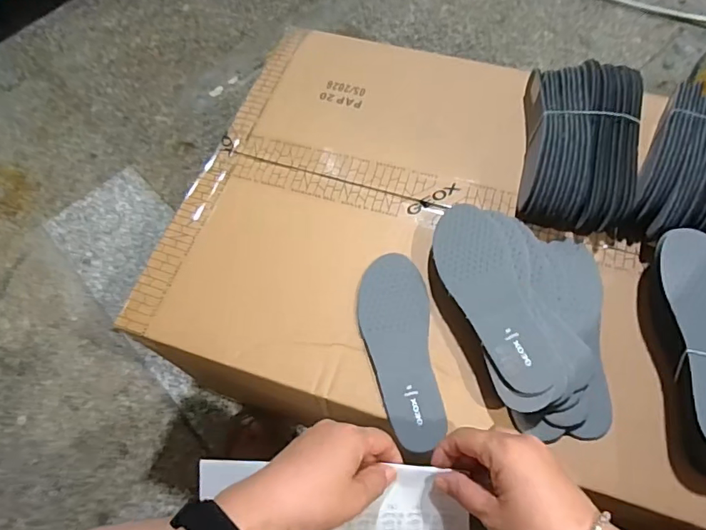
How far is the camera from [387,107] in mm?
614

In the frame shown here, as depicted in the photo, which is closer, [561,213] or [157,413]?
[561,213]

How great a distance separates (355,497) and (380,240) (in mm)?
278

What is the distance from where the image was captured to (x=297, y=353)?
19.00 inches

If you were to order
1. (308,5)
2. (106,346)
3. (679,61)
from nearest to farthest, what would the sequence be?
(106,346)
(679,61)
(308,5)

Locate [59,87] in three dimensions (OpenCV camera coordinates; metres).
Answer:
(-0.704, -0.425, 1.162)

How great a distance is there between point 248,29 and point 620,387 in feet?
3.839

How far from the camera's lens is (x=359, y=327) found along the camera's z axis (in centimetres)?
48.1

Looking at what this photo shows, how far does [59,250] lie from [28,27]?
779 mm

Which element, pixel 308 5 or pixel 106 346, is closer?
pixel 106 346

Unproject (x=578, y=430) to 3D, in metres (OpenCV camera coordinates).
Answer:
(0.200, 0.146, 0.430)

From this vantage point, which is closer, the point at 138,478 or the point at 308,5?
the point at 138,478

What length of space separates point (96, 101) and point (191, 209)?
778 millimetres

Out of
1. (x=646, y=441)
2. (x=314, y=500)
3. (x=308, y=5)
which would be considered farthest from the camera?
(x=308, y=5)

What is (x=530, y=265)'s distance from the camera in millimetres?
468

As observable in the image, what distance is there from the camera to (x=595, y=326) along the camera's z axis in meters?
0.465

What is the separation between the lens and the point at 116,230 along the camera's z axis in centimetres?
95.7

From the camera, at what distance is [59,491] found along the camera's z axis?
0.745 metres

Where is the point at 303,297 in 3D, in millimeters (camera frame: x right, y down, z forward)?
(-53, 34, 513)

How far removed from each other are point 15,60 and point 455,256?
133.0 cm

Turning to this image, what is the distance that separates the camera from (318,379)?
46.7 cm

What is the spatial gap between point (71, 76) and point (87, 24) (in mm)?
199

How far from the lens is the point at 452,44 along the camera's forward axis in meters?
1.169
